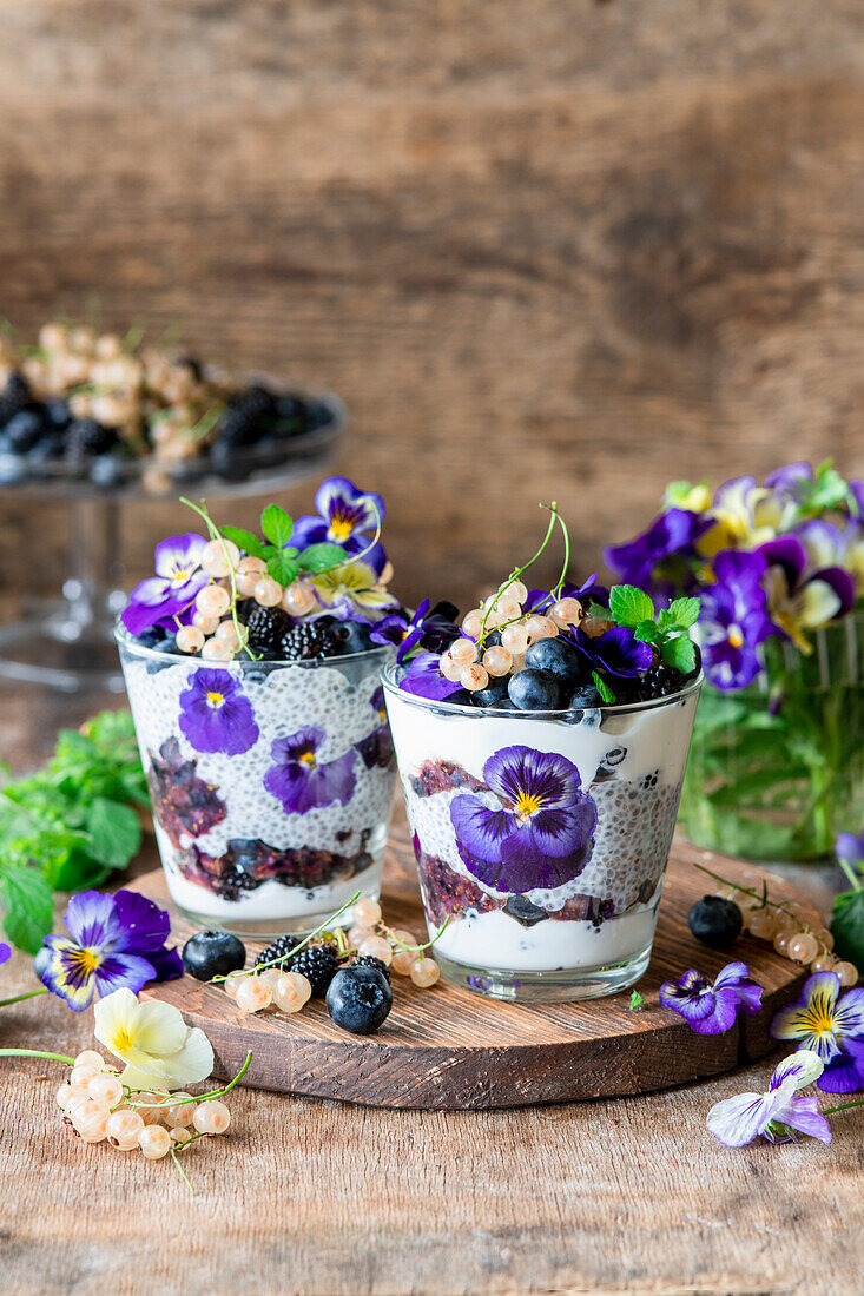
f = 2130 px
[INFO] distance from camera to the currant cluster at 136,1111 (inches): 21.8
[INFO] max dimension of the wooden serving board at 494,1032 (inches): 6.8
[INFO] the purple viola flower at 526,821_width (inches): 1.5
